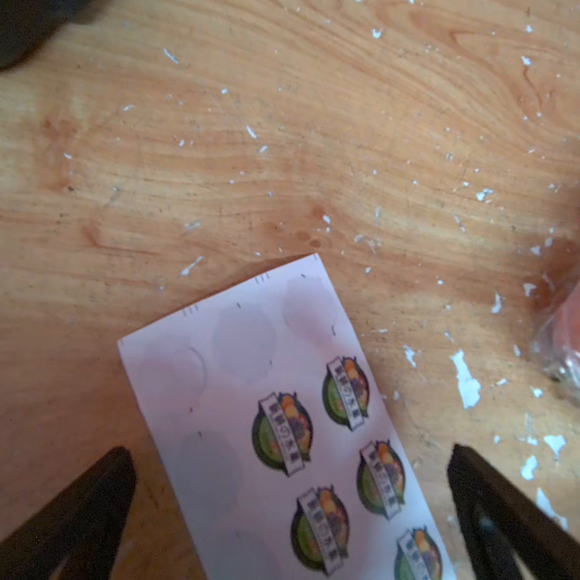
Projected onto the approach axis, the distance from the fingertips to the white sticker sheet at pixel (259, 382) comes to 0.8 inches.
